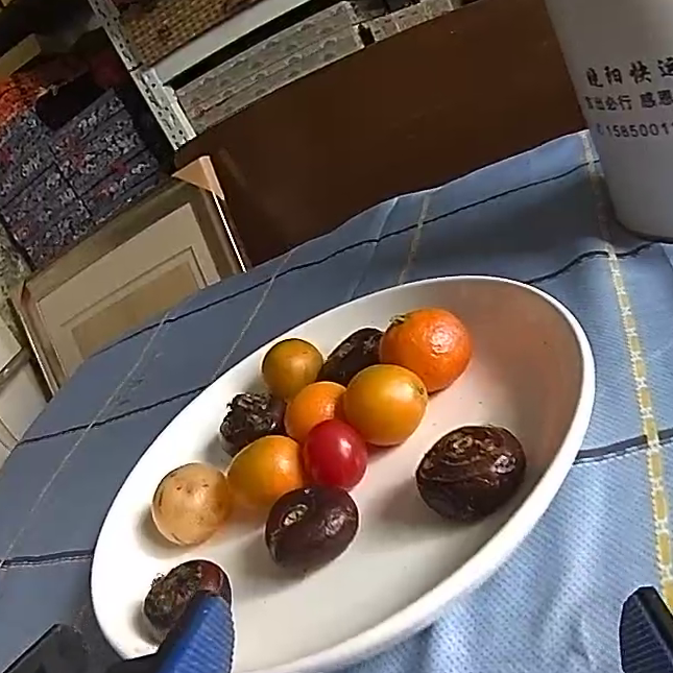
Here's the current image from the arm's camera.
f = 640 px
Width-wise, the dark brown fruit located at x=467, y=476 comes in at 4 centimeters.
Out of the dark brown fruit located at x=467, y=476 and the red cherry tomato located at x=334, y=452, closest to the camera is the dark brown fruit.
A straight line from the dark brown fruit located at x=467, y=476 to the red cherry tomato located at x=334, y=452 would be 7 centimeters long.
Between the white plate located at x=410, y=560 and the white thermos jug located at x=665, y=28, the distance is 29 centimeters.
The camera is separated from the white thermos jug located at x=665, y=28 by 27 centimeters.
